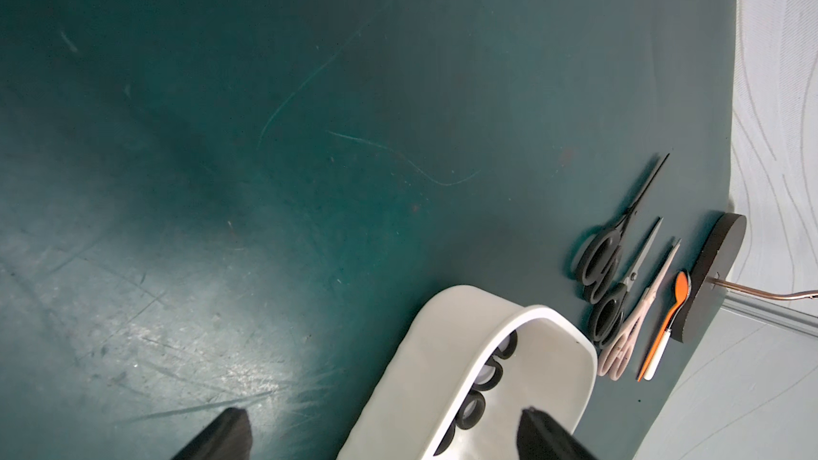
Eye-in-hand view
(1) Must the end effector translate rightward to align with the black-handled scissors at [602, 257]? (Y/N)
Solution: Y.
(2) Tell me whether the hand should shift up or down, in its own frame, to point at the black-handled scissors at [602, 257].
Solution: Down.
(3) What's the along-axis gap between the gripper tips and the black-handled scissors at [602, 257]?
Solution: 8.7 inches.
